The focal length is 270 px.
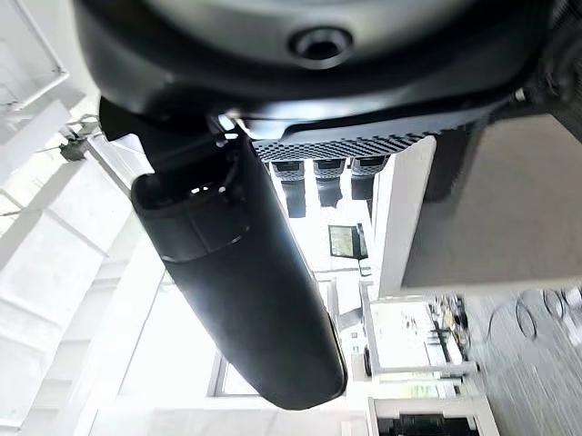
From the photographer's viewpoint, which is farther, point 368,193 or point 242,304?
point 368,193

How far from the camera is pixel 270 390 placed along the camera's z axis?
8.0cm

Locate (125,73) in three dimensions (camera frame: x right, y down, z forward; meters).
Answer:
(-0.027, -0.025, 0.045)

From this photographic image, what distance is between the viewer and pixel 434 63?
44mm

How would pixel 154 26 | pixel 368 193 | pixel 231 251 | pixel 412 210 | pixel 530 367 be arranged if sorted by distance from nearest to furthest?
pixel 154 26, pixel 231 251, pixel 368 193, pixel 412 210, pixel 530 367

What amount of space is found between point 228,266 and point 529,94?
30.16 inches

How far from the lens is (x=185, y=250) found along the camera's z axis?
6.2 cm

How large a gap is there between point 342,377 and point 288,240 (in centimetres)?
5.2

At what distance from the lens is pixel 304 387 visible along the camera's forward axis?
0.260 ft

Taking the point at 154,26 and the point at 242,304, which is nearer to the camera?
the point at 154,26

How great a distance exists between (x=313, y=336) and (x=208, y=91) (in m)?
0.062

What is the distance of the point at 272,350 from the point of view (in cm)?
7.2

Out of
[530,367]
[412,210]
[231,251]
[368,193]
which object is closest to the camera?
[231,251]

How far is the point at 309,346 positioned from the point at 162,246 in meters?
0.045

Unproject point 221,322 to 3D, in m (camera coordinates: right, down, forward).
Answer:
(-0.017, 0.024, 0.068)

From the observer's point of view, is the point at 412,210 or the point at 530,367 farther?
the point at 530,367

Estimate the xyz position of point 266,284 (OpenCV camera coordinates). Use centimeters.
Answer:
(-0.6, 1.4, 6.5)

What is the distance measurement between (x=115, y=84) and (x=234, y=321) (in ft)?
0.179

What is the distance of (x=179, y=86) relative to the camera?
4.6 centimetres

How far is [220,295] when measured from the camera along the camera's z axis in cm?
6.5

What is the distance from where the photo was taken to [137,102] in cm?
5.0

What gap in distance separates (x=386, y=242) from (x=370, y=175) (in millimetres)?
438

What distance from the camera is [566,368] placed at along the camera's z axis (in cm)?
103.8
